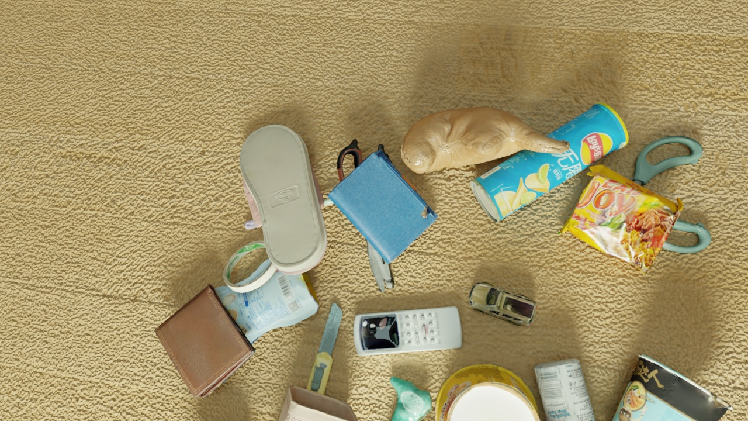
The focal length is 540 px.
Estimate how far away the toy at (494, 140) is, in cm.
73.7
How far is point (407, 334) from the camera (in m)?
0.732
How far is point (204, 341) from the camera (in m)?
0.728
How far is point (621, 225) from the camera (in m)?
0.695
